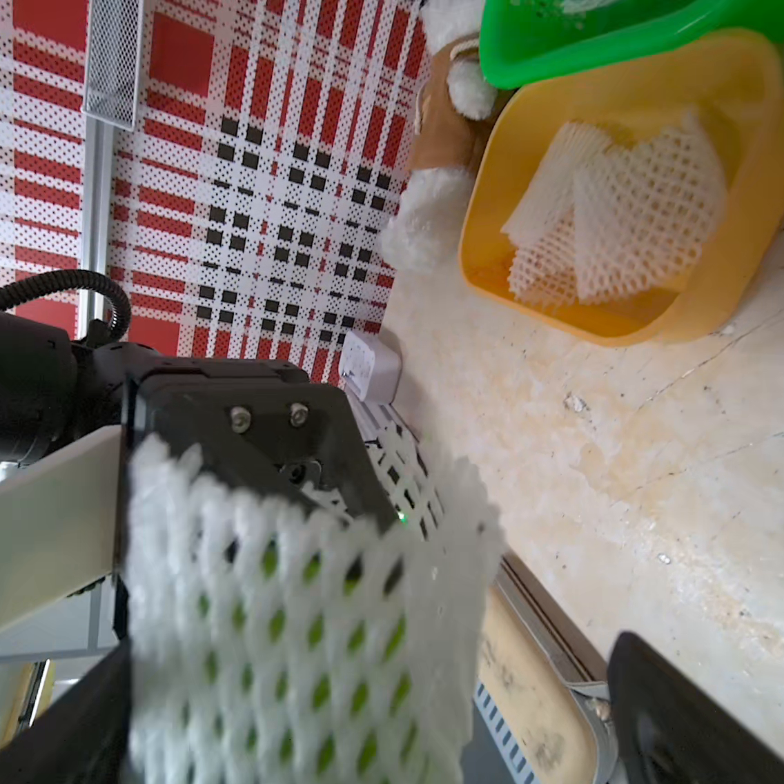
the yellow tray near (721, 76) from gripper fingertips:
349mm
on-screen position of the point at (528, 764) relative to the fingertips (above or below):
below
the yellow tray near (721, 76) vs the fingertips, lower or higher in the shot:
higher
